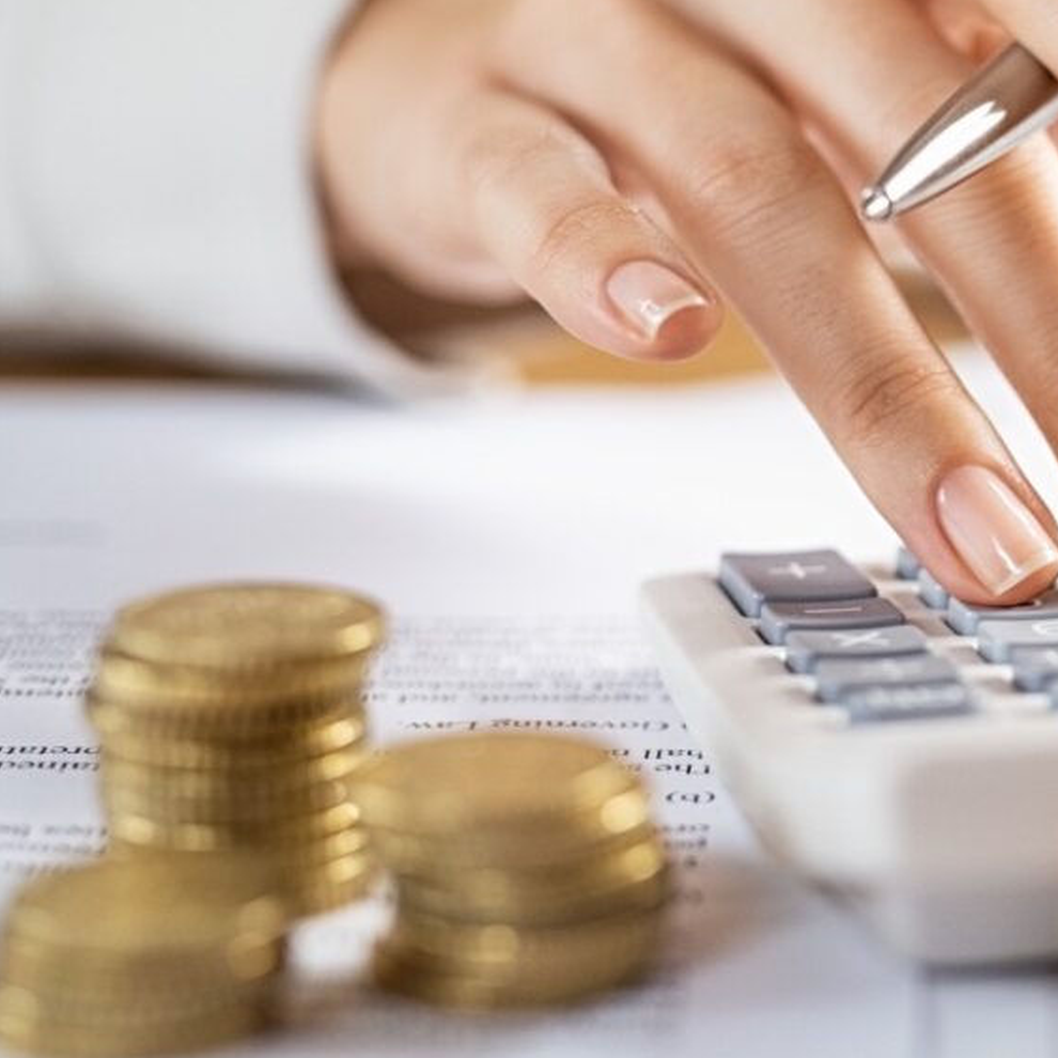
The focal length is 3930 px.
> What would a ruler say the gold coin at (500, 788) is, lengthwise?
2.3 centimetres
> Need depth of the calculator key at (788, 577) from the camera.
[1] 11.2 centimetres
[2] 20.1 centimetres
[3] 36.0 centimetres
3
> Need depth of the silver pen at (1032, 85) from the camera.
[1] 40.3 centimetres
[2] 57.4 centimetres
1
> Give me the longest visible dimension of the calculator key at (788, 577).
1.4 centimetres
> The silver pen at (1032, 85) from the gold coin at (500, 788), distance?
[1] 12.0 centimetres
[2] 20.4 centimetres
1
